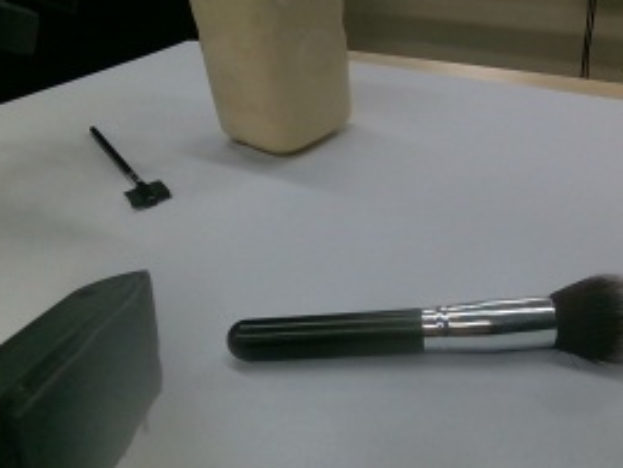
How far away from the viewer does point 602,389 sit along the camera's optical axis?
0.179 metres

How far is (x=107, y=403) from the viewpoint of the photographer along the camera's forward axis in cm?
7.6

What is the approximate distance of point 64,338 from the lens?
7.1 centimetres

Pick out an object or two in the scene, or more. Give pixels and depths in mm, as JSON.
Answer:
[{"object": "big brush", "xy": [432, 323], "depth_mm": 199}]

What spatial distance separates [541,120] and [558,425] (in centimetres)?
26.9

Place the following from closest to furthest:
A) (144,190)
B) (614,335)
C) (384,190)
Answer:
1. (614,335)
2. (384,190)
3. (144,190)

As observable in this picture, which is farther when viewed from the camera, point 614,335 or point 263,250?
point 263,250

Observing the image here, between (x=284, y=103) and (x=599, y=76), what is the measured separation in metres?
1.319

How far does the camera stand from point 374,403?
19.0 cm

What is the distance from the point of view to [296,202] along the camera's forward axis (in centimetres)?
32.2

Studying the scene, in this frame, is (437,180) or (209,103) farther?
(209,103)

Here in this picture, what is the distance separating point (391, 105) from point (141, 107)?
0.233 metres

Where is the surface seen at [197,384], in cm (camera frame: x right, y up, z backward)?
(-4.5, -6.0, -21.2)

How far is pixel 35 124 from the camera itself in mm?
501

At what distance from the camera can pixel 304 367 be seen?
211 millimetres

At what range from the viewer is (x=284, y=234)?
0.966ft

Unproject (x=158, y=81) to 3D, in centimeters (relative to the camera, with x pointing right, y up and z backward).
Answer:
(-15.6, 15.8, -57.0)

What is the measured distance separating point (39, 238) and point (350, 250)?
0.188 m
